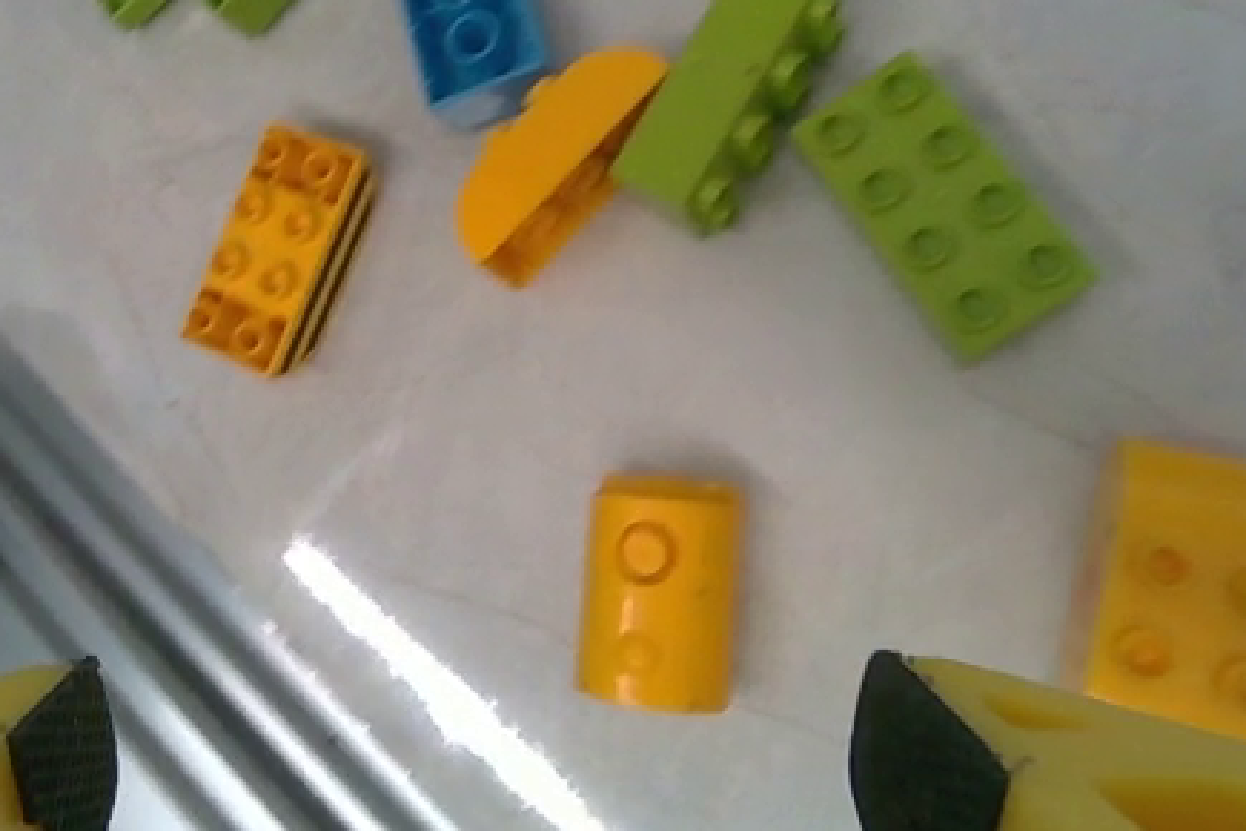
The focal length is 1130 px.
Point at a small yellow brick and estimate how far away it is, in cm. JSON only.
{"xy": [663, 588], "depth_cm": 23.5}
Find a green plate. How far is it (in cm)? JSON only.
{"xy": [940, 204], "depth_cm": 23.9}
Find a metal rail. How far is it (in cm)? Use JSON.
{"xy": [78, 554], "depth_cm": 32.3}
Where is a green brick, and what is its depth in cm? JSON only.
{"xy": [726, 81], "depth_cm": 24.8}
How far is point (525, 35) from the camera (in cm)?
28.4
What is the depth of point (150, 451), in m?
0.321
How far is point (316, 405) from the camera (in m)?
0.304
